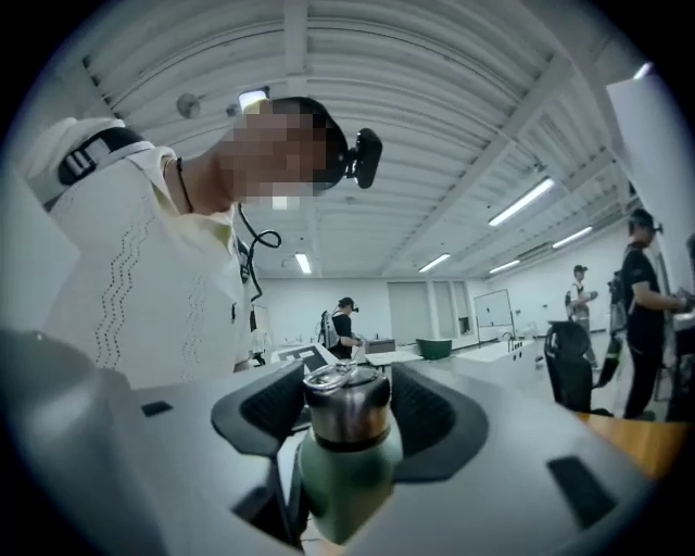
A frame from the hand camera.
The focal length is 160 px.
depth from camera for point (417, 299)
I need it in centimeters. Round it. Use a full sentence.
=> In this image, the depth of point (417, 299) is roughly 471 centimeters.
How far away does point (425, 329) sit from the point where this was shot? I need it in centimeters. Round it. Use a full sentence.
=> Seen from the camera, point (425, 329) lies at a depth of 449 centimeters.
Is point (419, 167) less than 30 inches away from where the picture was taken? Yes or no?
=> no
